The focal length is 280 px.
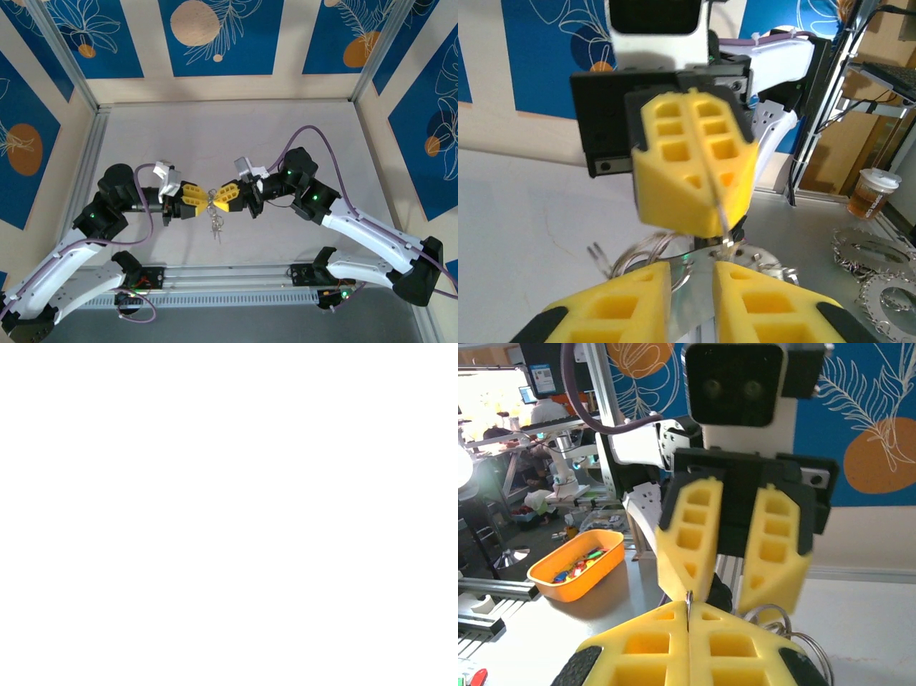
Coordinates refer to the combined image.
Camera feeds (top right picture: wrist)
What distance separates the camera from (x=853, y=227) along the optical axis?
752 millimetres

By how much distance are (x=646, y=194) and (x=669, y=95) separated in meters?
0.046

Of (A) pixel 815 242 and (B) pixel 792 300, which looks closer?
(B) pixel 792 300

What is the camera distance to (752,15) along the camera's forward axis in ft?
2.065

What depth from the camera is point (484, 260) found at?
0.486 m

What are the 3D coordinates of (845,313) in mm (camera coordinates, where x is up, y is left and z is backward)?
(-31, -34, -60)

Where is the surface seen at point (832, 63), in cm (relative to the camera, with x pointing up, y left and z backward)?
(25.2, -33.9, -65.1)

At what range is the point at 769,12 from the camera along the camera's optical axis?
62.7 cm

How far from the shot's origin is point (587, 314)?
63mm

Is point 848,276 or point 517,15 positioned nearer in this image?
point 848,276

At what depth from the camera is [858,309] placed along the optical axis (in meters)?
0.523

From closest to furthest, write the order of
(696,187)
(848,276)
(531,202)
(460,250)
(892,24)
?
(696,187) → (460,250) → (848,276) → (531,202) → (892,24)

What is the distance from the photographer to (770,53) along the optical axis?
334 mm

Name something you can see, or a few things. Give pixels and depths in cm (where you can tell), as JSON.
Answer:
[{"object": "keyring", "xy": [641, 251]}, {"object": "lidded cup", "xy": [873, 194], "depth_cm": 75.3}]

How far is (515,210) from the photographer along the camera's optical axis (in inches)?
23.64

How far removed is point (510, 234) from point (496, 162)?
0.298 meters

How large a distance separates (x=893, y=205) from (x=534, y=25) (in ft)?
8.335

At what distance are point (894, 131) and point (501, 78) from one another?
3.979ft
